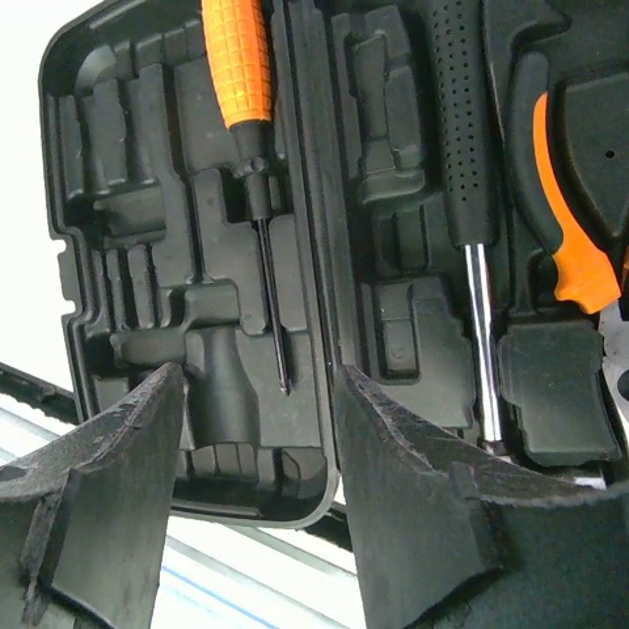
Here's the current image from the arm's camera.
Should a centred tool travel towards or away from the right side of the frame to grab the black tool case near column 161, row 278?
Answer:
Away from
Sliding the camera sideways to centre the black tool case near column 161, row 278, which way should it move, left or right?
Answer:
Left
